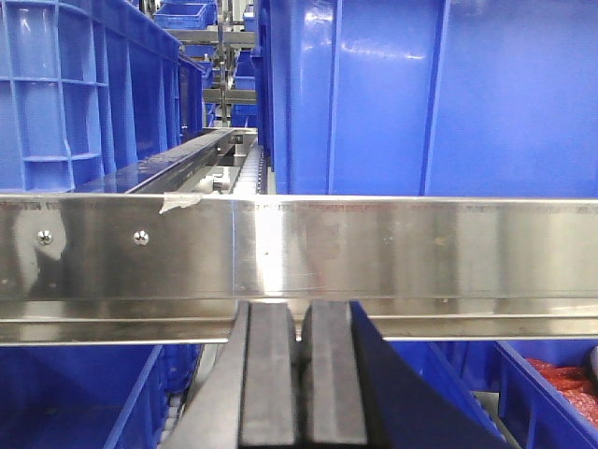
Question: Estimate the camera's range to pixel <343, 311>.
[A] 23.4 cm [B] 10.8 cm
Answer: [B]

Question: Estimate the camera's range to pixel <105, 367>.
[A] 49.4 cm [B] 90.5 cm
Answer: [B]

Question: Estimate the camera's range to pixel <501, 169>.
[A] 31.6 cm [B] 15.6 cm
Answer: [A]

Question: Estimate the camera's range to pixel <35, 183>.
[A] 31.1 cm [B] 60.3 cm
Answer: [A]

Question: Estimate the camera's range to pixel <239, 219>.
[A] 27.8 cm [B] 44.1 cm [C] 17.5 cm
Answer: [A]

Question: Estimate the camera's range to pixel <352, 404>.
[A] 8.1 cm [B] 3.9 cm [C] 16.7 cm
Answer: [A]

